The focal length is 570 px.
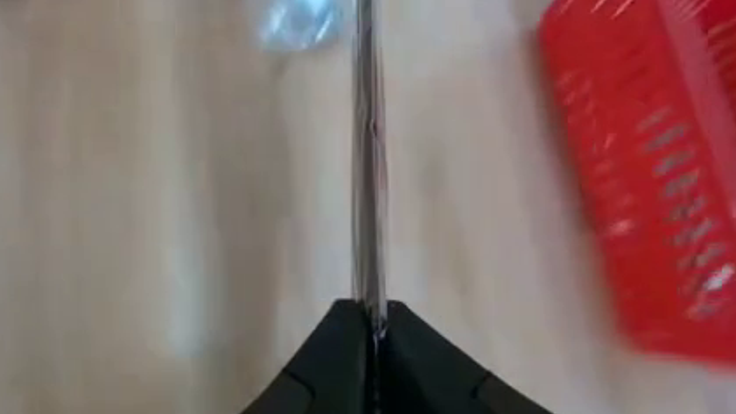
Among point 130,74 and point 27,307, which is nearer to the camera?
point 27,307

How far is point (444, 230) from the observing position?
18.1cm

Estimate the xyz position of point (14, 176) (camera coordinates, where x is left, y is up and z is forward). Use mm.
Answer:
(85, 8, 130)

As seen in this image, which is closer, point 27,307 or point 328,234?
point 27,307

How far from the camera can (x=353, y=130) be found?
0.176 m

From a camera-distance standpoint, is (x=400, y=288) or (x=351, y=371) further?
(x=400, y=288)

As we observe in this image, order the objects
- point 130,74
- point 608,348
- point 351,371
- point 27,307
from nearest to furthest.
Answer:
point 351,371, point 27,307, point 130,74, point 608,348

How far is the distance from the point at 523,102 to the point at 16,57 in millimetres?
162

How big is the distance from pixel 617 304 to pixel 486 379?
148 millimetres

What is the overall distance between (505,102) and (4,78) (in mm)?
157

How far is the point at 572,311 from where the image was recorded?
0.639ft

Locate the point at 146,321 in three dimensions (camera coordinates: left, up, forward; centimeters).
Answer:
(5.4, -2.8, 13.4)

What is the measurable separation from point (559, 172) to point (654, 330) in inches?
2.39

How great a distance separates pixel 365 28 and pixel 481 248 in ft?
0.260

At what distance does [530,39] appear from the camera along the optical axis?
0.223 meters

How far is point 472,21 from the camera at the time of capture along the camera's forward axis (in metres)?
0.212

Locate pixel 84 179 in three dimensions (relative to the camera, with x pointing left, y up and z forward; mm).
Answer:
(71, 7, 137)

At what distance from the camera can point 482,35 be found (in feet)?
0.697

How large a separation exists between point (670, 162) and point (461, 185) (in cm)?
6.0

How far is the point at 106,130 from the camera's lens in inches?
5.62

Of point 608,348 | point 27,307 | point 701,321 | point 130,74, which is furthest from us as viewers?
point 608,348

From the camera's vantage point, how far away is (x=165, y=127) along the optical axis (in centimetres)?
15.0

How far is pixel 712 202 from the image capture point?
0.539 feet
